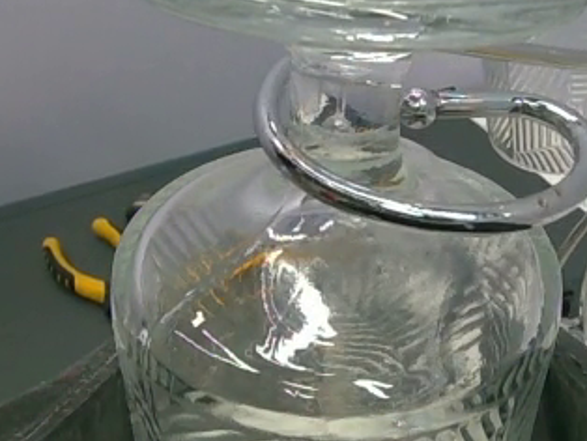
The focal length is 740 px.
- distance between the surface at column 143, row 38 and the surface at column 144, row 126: 80 millimetres
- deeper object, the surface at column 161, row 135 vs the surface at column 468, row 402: the surface at column 161, row 135
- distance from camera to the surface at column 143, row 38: 646 millimetres
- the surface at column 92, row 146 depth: 676 millimetres
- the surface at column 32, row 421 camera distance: 98 millimetres
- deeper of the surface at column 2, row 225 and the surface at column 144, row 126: the surface at column 144, row 126
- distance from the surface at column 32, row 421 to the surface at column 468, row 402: 56 millimetres
